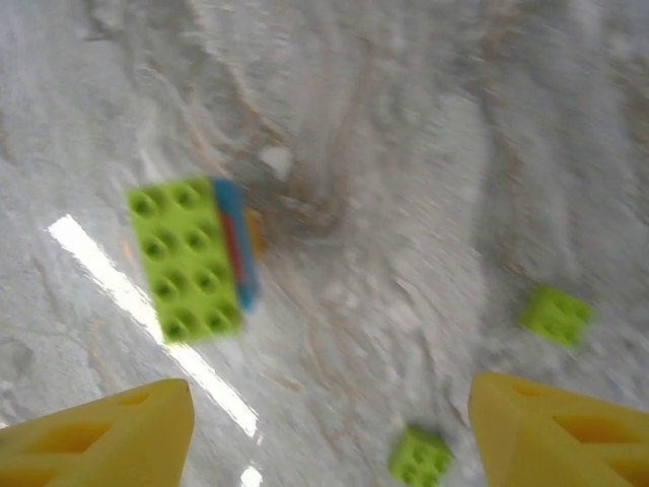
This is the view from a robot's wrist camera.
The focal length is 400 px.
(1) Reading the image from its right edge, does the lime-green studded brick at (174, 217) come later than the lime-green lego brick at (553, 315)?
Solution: yes
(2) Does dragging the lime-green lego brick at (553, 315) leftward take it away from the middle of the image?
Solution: no
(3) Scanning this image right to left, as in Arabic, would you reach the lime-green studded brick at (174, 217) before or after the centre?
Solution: after
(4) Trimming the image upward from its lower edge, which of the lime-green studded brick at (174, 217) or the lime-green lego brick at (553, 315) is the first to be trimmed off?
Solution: the lime-green lego brick
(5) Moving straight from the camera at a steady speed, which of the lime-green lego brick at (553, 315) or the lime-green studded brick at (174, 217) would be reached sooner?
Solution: the lime-green studded brick
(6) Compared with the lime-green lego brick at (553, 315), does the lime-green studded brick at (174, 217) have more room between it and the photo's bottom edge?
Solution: yes
